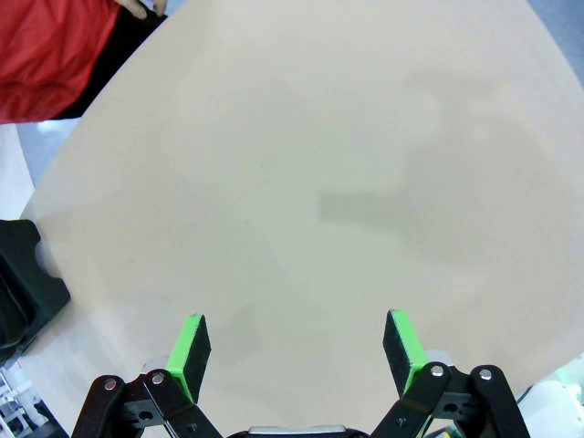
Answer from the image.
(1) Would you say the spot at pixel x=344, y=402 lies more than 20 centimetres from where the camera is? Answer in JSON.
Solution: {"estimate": true}
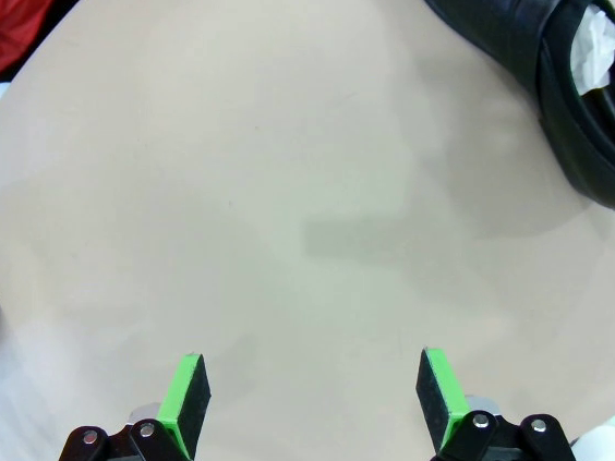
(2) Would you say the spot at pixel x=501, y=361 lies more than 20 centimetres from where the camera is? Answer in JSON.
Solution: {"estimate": true}
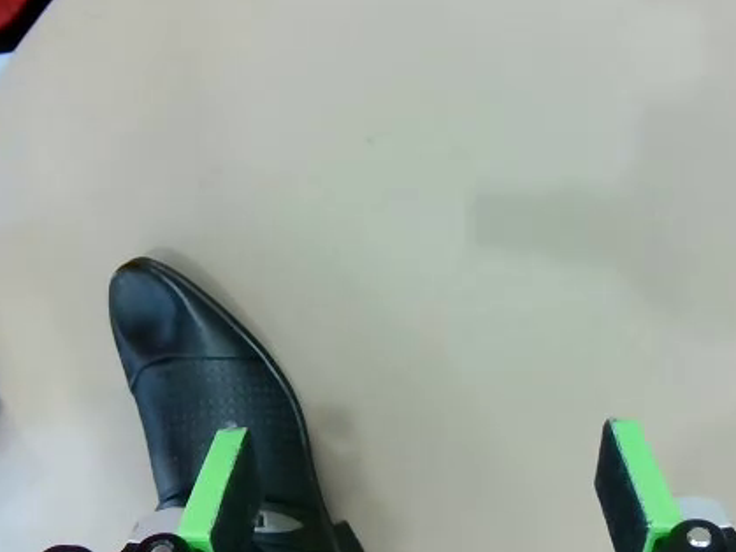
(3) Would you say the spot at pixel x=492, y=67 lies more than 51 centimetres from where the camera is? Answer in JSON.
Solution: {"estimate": false}
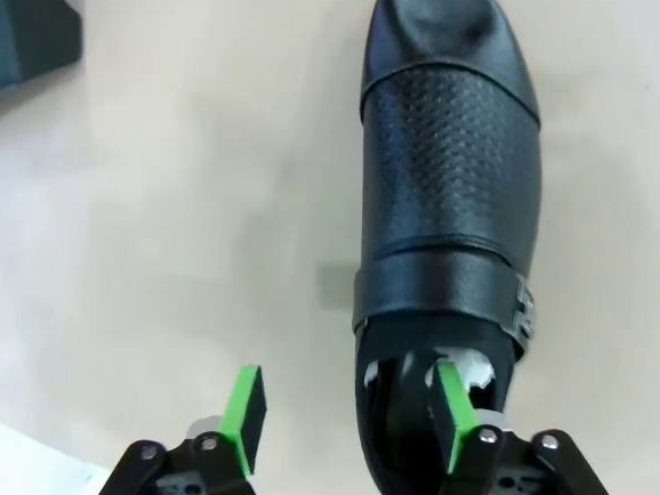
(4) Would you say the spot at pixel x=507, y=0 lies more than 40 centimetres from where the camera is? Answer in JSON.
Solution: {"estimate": false}
